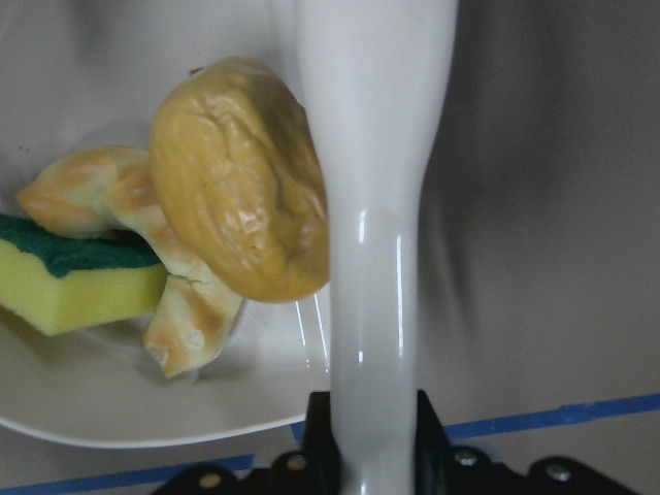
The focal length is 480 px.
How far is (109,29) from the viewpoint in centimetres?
21.2

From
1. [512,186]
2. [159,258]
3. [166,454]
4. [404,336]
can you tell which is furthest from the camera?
[166,454]

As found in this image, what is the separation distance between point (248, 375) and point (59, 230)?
0.371ft

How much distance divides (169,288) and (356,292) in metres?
0.102

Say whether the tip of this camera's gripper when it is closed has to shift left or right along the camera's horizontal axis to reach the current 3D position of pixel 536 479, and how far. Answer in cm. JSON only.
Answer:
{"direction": "right", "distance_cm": 3.4}

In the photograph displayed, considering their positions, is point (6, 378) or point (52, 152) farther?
point (52, 152)

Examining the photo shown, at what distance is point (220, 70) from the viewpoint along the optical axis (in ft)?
0.489

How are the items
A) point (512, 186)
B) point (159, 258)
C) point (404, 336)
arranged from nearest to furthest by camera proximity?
point (404, 336) → point (159, 258) → point (512, 186)

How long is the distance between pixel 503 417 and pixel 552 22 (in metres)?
0.190

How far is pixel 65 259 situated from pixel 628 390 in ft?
0.871

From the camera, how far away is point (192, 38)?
8.25 inches

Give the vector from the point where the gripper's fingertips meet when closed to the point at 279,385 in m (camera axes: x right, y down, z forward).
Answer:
(-0.039, 0.012, 0.083)

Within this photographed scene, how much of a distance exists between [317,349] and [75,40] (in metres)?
0.184

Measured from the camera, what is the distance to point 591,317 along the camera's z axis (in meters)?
0.230

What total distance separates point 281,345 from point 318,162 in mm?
122

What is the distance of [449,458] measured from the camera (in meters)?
0.114

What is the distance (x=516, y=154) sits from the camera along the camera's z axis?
0.212 metres

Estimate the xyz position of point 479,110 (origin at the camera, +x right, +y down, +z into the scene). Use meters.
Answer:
(0.062, -0.058, 0.209)

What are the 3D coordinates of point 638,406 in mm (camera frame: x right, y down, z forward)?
(154, 83, 241)

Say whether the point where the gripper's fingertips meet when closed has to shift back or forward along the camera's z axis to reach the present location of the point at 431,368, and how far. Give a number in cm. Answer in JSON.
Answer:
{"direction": "forward", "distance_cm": 8.6}

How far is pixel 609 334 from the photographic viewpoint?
9.14 inches

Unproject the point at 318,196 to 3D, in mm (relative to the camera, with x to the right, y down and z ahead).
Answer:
(-6, -15, 153)

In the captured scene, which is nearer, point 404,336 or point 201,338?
point 404,336

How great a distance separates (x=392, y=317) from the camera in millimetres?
126

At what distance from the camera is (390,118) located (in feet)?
0.398

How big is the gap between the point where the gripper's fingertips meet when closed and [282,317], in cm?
9.3
